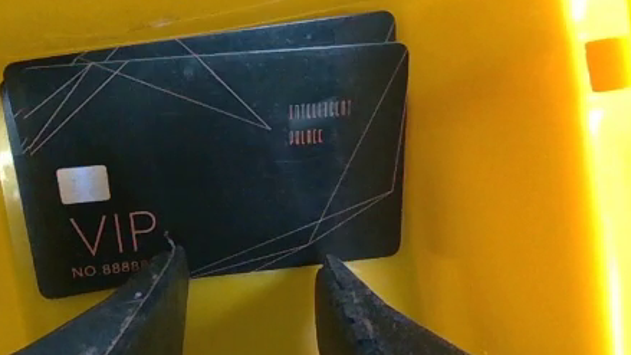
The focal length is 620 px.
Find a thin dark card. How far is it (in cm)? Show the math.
Position in the image: (227, 151)
Edge pixels: (18, 186), (403, 137)
Size in the image = sqrt((403 - 18)^2 + (186 - 137)^2) = 388 px
Physical size: about 9.0 cm
Depth = focal length * physical size / size in the image = 620 * 9.0 / 388 = 14.4 cm
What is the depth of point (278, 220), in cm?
14.9
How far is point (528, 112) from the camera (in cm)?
10.9
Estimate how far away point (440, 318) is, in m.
0.149
